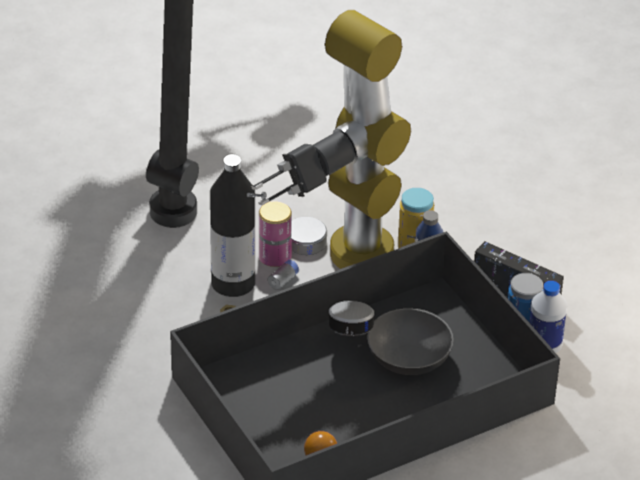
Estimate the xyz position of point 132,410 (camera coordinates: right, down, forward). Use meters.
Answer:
(-0.348, 0.316, 4.262)

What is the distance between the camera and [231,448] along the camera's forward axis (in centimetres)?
414.7

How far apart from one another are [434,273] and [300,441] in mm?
512

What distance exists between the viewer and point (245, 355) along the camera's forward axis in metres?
4.37

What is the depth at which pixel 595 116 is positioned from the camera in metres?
4.95

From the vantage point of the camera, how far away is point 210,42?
201.51 inches

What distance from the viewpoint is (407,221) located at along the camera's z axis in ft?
14.87

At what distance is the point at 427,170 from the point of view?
15.746ft

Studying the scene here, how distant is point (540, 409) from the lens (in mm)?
4282

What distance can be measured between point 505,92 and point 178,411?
118.4 centimetres

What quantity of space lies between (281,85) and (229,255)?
27.28 inches

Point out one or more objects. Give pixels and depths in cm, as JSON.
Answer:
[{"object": "can", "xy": [351, 318], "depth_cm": 431.2}]

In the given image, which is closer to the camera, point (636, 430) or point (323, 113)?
point (636, 430)

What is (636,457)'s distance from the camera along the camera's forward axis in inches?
165.26

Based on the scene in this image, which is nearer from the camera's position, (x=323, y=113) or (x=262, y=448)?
(x=262, y=448)

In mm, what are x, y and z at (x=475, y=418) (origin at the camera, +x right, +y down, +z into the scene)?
(284, 326, 4196)

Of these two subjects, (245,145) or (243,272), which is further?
(245,145)

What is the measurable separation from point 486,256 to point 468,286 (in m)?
0.07
